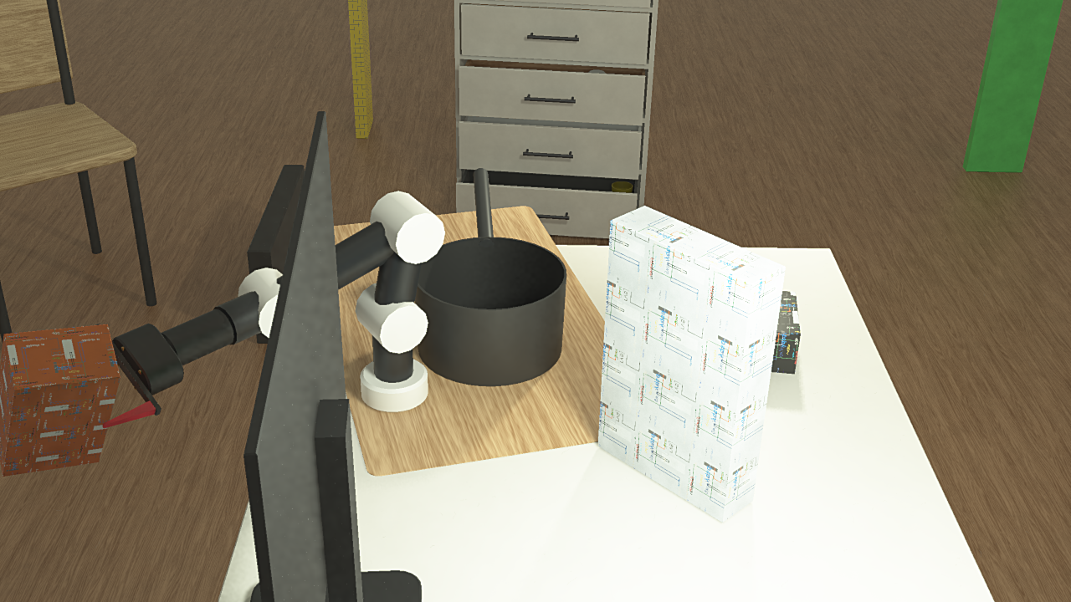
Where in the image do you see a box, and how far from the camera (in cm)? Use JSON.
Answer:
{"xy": [55, 397], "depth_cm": 121.8}

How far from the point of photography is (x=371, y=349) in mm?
1638

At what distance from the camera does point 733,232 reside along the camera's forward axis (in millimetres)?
3768

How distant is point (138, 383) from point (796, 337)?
2.654 ft

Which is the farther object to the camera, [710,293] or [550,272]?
[550,272]

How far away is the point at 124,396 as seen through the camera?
293.9 centimetres

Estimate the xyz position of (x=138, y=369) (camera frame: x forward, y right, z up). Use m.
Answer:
(1.329, -0.432, -0.075)

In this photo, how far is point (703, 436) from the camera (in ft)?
4.327

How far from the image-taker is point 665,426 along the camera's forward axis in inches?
53.48

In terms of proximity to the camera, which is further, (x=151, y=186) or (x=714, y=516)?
(x=151, y=186)

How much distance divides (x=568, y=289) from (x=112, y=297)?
1972 mm

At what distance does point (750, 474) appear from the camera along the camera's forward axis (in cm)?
134.8

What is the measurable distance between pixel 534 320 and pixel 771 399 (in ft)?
1.044

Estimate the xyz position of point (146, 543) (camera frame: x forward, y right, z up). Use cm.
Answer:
(249.1, -79.4, -49.4)

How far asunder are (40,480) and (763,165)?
8.455 ft

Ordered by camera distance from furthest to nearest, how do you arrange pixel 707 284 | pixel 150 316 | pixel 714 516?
1. pixel 150 316
2. pixel 714 516
3. pixel 707 284

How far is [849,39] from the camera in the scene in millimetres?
5446

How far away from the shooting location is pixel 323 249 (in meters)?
1.122
